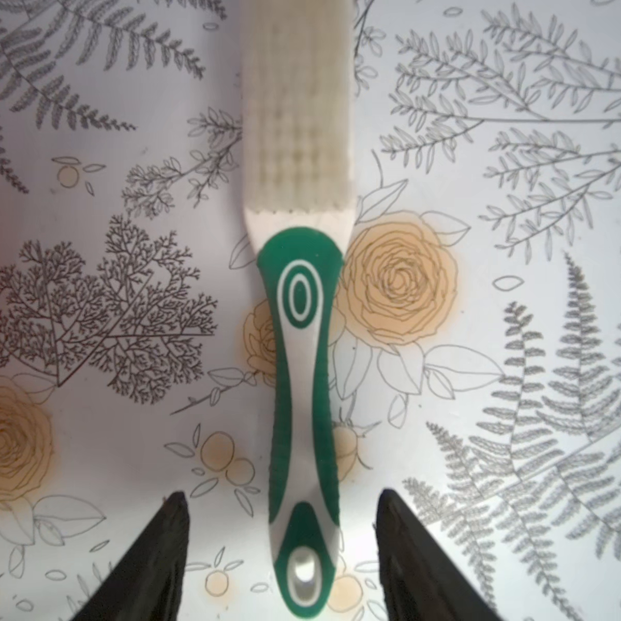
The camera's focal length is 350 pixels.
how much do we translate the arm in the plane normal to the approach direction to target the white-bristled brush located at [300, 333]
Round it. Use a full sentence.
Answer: The gripper is lined up with the white-bristled brush located at [300, 333] once it moves 1 centimetre to the right and 3 centimetres up.
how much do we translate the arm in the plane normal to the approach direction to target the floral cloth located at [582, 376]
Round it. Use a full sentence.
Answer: The gripper is lined up with the floral cloth located at [582, 376] once it moves 10 centimetres to the right and 2 centimetres up.
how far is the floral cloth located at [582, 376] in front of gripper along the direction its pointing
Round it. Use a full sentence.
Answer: Ignoring sideways offset, the floral cloth located at [582, 376] is ahead of the fingertips along the gripper's pointing direction by 3 centimetres.
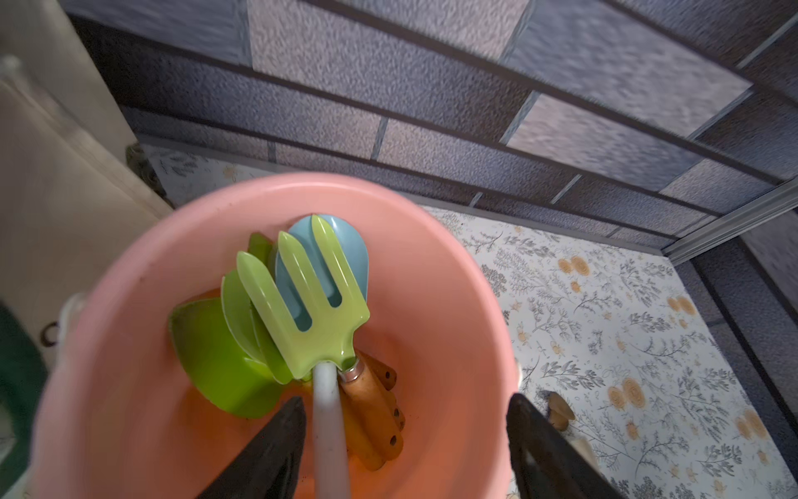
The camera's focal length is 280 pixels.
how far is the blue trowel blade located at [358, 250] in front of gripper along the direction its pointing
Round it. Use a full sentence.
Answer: Ignoring sideways offset, the blue trowel blade located at [358, 250] is ahead of the fingertips along the gripper's pointing direction by 12 centimetres.
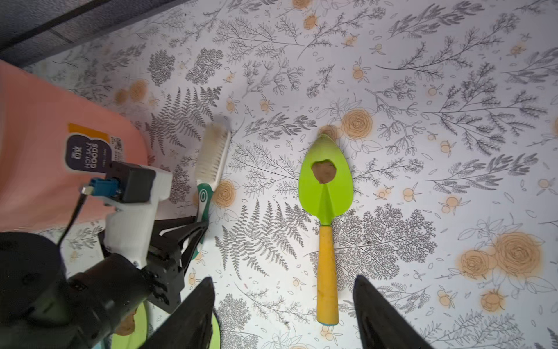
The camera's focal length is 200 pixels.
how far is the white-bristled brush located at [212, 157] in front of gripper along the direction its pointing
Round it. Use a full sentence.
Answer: Ignoring sideways offset, the white-bristled brush located at [212, 157] is ahead of the fingertips along the gripper's pointing direction by 21 centimetres.
